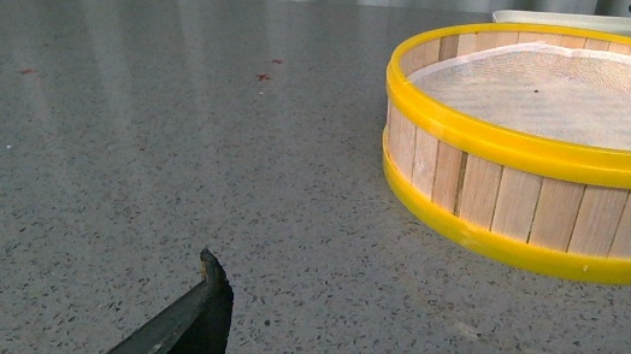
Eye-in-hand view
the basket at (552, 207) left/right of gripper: Right
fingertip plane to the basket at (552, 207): 0.099 m
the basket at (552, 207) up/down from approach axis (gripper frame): 0.042 m down
